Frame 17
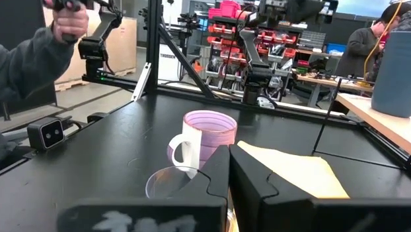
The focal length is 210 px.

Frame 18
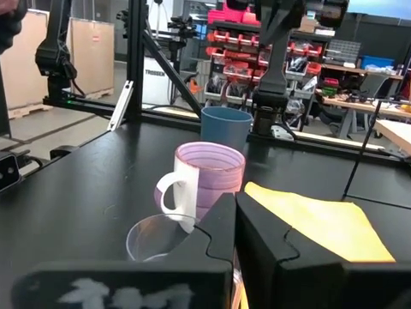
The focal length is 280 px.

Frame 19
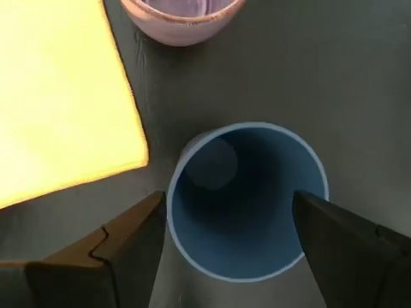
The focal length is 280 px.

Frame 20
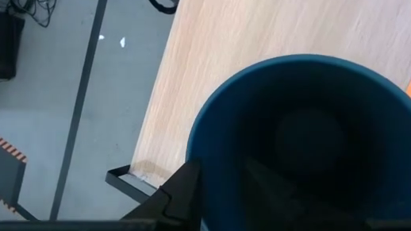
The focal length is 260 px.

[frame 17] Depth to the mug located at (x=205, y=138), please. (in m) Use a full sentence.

In camera coordinates, the mug located at (x=205, y=138) has a depth of 0.31 m.

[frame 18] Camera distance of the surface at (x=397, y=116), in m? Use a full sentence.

In camera coordinates, the surface at (x=397, y=116) has a depth of 2.16 m.

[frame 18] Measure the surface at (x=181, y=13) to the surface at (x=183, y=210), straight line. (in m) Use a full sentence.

In the real scene, the surface at (x=181, y=13) and the surface at (x=183, y=210) are separated by 3.74 m, point to point.

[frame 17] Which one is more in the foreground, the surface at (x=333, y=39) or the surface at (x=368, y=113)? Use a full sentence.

The nearer to the camera, of the surface at (x=333, y=39) and the surface at (x=368, y=113), is the surface at (x=368, y=113).

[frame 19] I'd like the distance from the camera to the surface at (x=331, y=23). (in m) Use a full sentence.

From the lens, the surface at (x=331, y=23) is about 0.26 m away.

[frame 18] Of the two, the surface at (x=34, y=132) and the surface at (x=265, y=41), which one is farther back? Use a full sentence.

Measured from the camera, the farther of the surface at (x=34, y=132) and the surface at (x=265, y=41) is the surface at (x=34, y=132).

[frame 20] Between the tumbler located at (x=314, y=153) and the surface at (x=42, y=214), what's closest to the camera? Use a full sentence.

Between the surface at (x=42, y=214) and the tumbler located at (x=314, y=153), the nearer to the camera turns out to be the tumbler located at (x=314, y=153).

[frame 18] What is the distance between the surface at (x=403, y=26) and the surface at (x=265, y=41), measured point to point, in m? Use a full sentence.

Measured point to point, the surface at (x=403, y=26) and the surface at (x=265, y=41) are 4.55 m apart.

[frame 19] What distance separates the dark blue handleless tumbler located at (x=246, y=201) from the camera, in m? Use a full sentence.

The dark blue handleless tumbler located at (x=246, y=201) lies at roughly 0.22 m from the camera.

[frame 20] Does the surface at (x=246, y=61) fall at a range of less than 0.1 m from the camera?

no

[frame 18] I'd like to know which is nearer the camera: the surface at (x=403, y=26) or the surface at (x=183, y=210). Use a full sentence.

Between the surface at (x=403, y=26) and the surface at (x=183, y=210), the one that comes first in depth is the surface at (x=183, y=210).

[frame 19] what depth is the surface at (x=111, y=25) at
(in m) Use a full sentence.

The surface at (x=111, y=25) has a depth from the camera of 0.23 m.

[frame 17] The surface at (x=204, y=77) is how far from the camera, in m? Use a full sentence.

The distance from the camera to the surface at (x=204, y=77) is 2.55 m.

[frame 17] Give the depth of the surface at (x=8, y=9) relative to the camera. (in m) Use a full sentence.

The distance between the lens and the surface at (x=8, y=9) is 1.94 m.

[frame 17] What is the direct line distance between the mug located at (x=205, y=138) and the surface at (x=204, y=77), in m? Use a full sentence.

The vector from the mug located at (x=205, y=138) to the surface at (x=204, y=77) has a length of 2.29 m.

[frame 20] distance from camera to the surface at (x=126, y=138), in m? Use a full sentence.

The estimated depth of the surface at (x=126, y=138) from the camera is 1.45 m.

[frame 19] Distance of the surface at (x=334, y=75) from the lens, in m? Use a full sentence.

The distance between the lens and the surface at (x=334, y=75) is 0.27 m.

